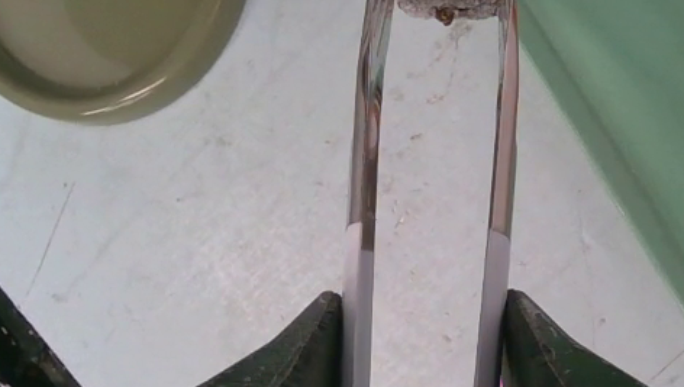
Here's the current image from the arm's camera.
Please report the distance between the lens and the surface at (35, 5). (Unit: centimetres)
34.1
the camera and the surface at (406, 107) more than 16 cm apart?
yes
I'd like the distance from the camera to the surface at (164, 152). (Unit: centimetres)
32.7
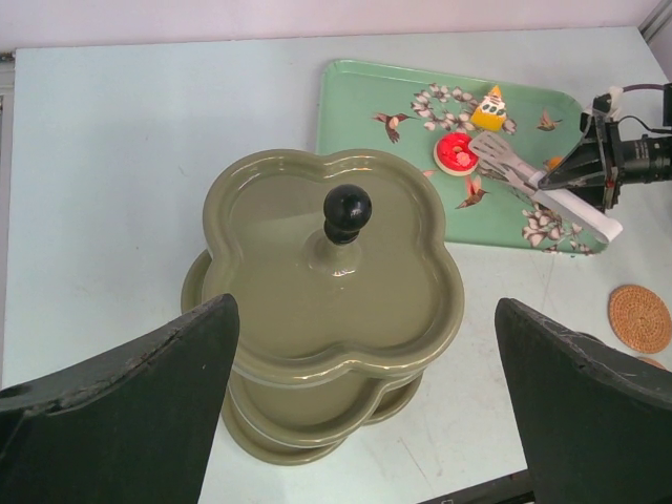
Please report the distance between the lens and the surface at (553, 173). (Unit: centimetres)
56.3
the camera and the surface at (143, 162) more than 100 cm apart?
no
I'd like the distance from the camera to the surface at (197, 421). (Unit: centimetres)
11.6
